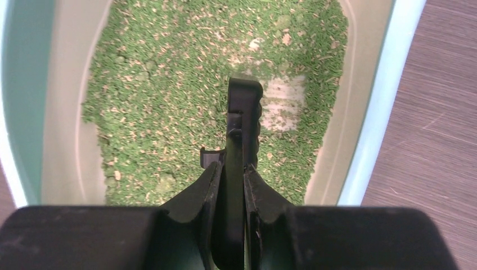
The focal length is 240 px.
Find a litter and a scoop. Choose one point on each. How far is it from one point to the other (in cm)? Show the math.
Litter: pixel (168, 100), depth ≈ 31.3 cm
Scoop: pixel (243, 121), depth ≈ 18.1 cm
Gap in the image plane ≈ 9.9 cm
Depth gap = 31.3 - 18.1 = 13.2 cm
Total distance = √(gap in the image plane² + depth gap²) = √(9.9² + 13.2²) = 16.5 cm
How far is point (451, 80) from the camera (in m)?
0.278
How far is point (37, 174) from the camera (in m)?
0.253
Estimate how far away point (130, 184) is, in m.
0.346
